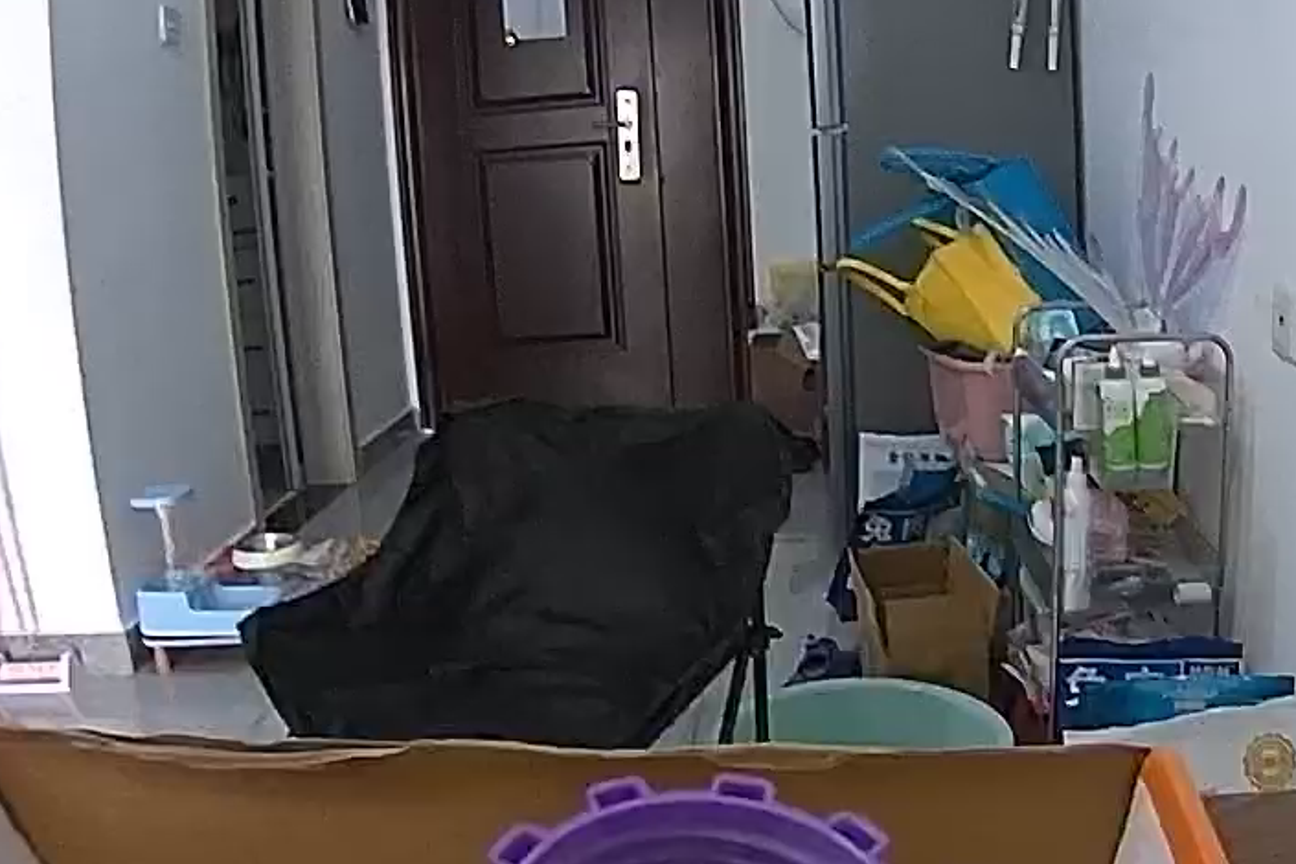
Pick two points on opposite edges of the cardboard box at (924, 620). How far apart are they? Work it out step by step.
Physical span ≈ 21.6 cm
Endpoints: (861, 620), (997, 620)
Span in pixels = 997 − 861 = 136 px
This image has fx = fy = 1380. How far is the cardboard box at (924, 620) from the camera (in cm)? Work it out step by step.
Depth = focal length × physical span ÷ span in pixels = 1380 × 21.6 ÷ 136 = 219.2 cm
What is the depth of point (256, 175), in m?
3.461
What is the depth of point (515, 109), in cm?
434.8
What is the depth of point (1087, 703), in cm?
166.3
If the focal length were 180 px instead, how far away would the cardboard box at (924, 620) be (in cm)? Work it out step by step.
Depth = focal length × physical span ÷ span in pixels = 180 × 21.6 ÷ 136 = 28.6 cm
